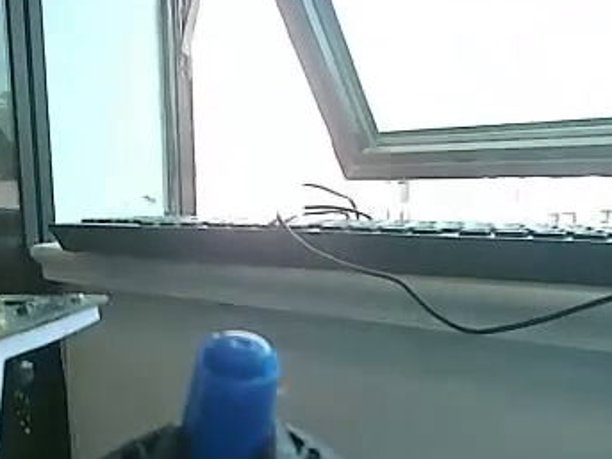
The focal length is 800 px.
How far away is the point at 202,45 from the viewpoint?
0.716m

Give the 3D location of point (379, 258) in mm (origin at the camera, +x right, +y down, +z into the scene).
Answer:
(38, 15, 421)

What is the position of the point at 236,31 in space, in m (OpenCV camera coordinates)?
(-0.065, -0.182, 0.757)

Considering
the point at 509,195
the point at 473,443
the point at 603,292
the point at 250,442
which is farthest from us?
the point at 509,195

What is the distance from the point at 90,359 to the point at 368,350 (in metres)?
0.261

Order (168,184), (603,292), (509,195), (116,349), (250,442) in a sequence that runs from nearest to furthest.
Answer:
1. (250,442)
2. (603,292)
3. (116,349)
4. (168,184)
5. (509,195)

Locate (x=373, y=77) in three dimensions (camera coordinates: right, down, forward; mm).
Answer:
(69, -155, 848)

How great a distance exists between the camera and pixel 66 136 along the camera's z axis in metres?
0.621

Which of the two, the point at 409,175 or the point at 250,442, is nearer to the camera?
the point at 250,442

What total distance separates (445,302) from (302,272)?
0.089 metres

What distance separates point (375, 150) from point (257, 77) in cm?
15.6

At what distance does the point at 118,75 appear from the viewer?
2.138 feet

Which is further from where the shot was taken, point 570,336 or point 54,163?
point 54,163

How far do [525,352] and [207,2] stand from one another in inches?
18.14

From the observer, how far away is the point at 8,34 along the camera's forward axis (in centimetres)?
58.7

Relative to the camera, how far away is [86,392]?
637 millimetres

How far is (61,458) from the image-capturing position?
63.7 cm

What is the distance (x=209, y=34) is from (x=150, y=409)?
33.3cm

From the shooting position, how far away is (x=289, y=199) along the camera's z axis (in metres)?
0.809

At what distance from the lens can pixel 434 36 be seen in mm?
795

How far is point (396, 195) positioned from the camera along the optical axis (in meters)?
0.854

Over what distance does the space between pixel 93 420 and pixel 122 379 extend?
0.205 feet

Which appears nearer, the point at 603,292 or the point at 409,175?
the point at 603,292
